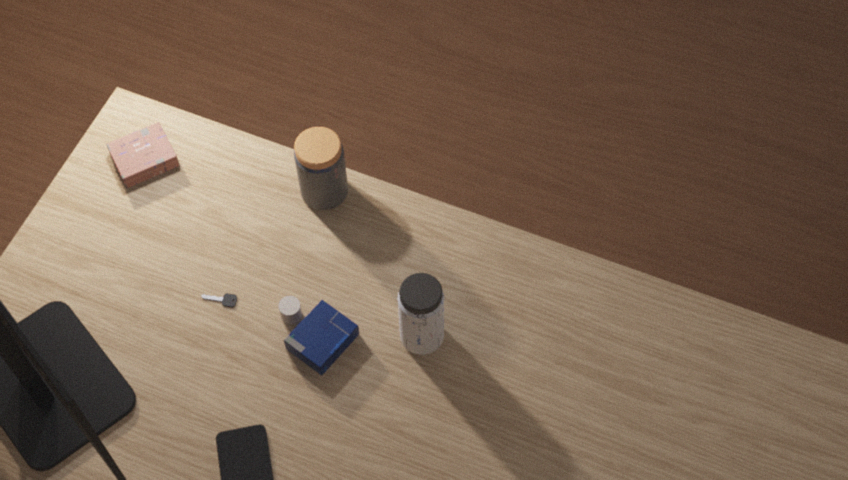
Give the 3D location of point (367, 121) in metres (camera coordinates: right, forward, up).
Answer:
(-0.133, 2.870, 0.279)

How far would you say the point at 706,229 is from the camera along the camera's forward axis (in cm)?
270.9

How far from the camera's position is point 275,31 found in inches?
118.56

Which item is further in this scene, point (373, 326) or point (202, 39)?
point (202, 39)

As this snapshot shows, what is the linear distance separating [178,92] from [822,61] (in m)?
1.55

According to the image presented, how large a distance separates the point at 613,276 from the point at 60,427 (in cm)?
81.2

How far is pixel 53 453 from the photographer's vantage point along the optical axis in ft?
5.41

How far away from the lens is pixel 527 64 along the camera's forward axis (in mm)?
2950

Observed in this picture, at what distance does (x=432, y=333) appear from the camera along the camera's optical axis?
1.67m

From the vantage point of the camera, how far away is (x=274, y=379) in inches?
67.39

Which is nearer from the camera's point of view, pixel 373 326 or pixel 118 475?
pixel 118 475

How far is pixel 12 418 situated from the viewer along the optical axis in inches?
65.98

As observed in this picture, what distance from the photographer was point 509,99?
2897mm

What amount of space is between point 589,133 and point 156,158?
1265 millimetres

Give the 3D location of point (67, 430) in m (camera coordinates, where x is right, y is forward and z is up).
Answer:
(-0.488, 1.666, -0.261)

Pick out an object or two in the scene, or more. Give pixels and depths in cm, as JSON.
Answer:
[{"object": "box", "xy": [143, 154], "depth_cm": 187.5}, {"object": "jar", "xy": [321, 168], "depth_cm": 175.3}]

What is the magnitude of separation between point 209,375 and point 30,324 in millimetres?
274
